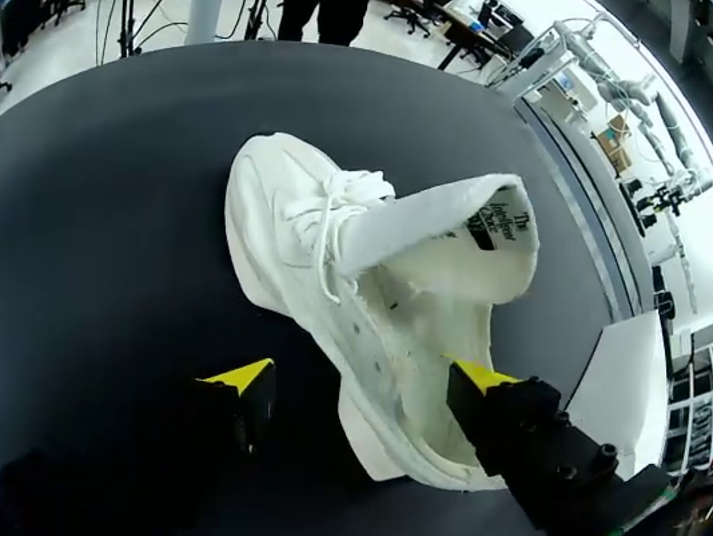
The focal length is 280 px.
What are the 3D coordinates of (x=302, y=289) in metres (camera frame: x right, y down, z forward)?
(-0.025, 0.010, 0.128)

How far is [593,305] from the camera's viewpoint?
1.408 feet

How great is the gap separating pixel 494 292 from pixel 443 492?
0.714 feet

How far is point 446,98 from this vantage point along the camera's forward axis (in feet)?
1.46

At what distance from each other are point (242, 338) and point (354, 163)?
198 mm

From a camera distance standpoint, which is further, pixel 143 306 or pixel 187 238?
pixel 187 238

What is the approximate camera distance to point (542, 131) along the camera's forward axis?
31.03 inches

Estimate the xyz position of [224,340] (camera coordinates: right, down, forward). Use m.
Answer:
(-0.090, 0.050, 0.174)

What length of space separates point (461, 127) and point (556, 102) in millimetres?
4107

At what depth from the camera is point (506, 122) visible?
551 millimetres

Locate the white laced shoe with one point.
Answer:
[301, 237]

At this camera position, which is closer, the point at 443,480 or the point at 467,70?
the point at 443,480

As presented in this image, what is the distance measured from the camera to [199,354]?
0.16 meters

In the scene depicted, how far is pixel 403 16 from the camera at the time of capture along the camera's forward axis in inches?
105.03

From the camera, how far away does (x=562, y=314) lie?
1.173ft

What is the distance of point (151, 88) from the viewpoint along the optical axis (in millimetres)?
202

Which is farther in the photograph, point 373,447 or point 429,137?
point 429,137

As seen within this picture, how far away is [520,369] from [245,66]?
49.9 cm
